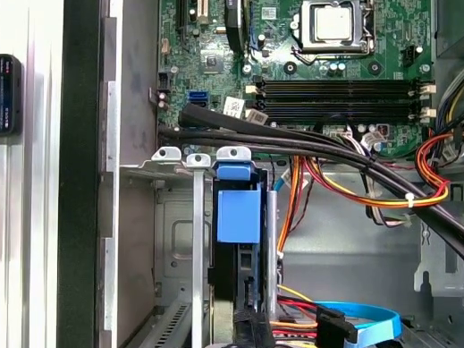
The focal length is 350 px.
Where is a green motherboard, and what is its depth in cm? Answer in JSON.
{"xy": [197, 59], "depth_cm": 32.5}
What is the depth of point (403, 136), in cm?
31.4
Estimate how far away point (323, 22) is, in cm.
31.5
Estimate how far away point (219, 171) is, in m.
0.174
